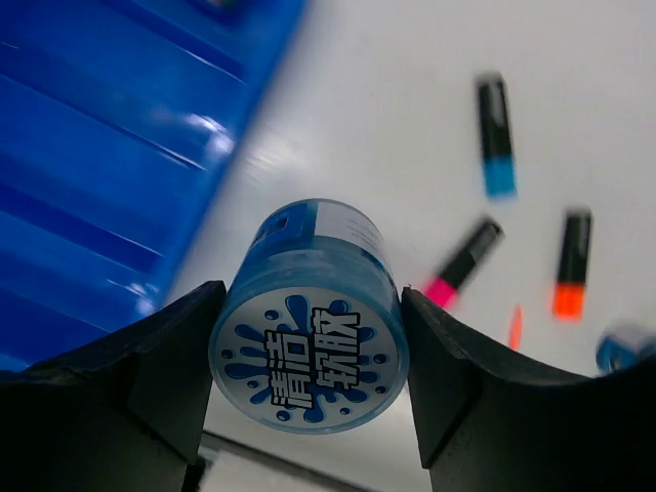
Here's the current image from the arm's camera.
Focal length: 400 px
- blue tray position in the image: (93, 154)
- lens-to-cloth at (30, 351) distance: cloth not found
